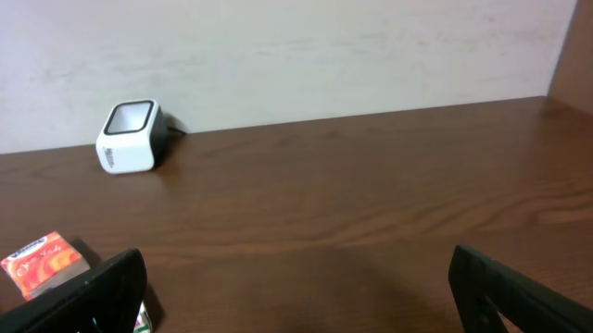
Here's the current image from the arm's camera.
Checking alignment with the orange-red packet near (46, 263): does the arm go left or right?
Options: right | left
left

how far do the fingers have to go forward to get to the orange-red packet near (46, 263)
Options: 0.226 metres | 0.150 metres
0.150 metres

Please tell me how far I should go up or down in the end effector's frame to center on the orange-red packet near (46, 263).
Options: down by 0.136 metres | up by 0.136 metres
down by 0.136 metres

